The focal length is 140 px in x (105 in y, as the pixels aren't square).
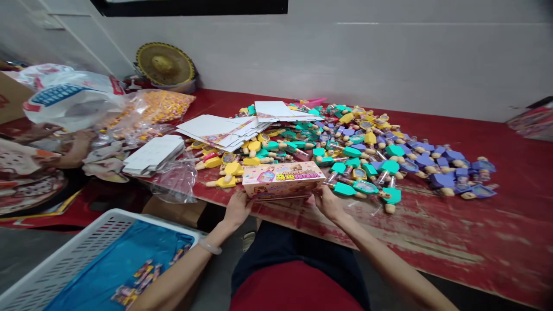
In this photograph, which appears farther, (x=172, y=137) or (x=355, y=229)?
(x=172, y=137)

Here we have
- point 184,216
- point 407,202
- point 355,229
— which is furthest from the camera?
point 184,216

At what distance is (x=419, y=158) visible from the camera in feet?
2.015

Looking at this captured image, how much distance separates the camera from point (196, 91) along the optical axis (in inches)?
48.27

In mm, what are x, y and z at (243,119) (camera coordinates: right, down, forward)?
(-156, -260, 729)

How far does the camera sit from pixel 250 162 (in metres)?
0.585

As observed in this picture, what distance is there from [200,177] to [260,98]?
3.085ft

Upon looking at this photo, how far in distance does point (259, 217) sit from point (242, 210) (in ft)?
0.449

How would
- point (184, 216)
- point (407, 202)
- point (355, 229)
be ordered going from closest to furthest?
1. point (355, 229)
2. point (407, 202)
3. point (184, 216)

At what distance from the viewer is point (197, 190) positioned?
552mm

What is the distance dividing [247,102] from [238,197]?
3.171ft

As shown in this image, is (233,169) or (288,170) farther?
(233,169)

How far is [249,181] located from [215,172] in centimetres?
33.4

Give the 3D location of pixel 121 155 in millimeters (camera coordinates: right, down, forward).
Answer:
(-720, -1, 649)

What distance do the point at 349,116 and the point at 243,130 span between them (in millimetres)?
590

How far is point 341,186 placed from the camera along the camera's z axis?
53.6cm

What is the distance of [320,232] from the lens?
43.9 centimetres

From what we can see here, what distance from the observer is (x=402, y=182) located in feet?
1.920

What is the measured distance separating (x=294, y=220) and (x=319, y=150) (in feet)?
1.304

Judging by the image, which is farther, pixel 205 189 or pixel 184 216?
pixel 184 216

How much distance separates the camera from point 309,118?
63.8cm

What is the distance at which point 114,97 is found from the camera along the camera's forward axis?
0.845m

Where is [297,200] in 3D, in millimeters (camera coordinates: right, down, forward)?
(95, 227, 518)
